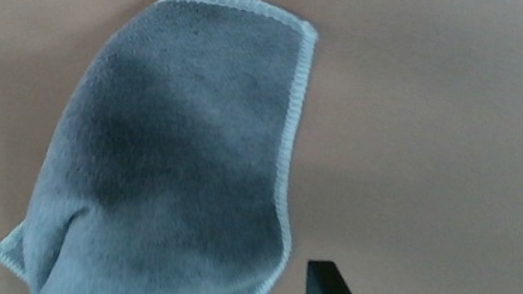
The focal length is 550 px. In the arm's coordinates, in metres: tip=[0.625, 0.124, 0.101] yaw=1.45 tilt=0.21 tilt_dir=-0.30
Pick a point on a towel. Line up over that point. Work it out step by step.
Towel: at (177, 183)
Going straight down, the gripper lands at: (168, 145)
Offset right in the image ≈ 0.004 m
Offset up in the image ≈ -0.019 m
Image right, in the arm's axes = (cos(yaw), sin(yaw)) = (cos(1.45), sin(1.45)) = (0.121, 0.993)
Image up, in the arm's axes = (-sin(yaw), cos(yaw)) = (-0.993, 0.121)
Move = offset right × image right + offset up × image up = 0.004 × (0.121, 0.993) + (-0.019) × (-0.993, 0.121) = (0.019, 0.002) m
New position = tip + move = (0.625, 0.124) + (0.019, 0.002) = (0.644, 0.126) m
Distance to move = √(0.019² + 0.002²) = 0.019 m
Lined up to begin with (within 0.02 m)? 0.019 < 0.02, so yes
